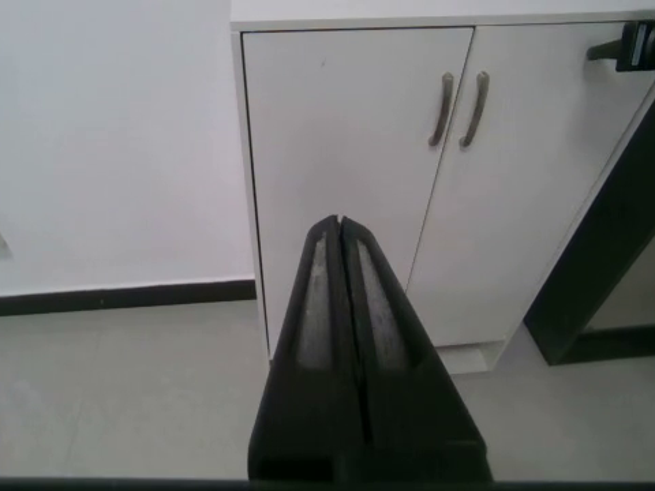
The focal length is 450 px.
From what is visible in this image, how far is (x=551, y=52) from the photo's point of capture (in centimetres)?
53.5

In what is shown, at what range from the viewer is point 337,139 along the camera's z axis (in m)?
0.560

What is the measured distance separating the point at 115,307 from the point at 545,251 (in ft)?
3.276

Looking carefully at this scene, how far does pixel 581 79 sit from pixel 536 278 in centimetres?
39.5

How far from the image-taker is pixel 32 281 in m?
1.043

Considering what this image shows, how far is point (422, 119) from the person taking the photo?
56.5 centimetres

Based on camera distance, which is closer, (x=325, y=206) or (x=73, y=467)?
(x=325, y=206)

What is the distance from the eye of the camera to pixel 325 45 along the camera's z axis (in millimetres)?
474

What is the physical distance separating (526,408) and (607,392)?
0.725 ft

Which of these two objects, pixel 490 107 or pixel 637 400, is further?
pixel 637 400

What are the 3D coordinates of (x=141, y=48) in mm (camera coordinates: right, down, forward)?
(-309, -327, 726)

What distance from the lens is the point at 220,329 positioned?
1.123 metres

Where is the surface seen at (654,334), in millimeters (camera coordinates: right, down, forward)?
(796, 219, 1126)

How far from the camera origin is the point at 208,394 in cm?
100.9

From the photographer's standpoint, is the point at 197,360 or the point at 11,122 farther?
the point at 197,360

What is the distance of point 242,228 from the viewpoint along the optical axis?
39.77 inches

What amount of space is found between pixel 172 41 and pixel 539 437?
43.07 inches
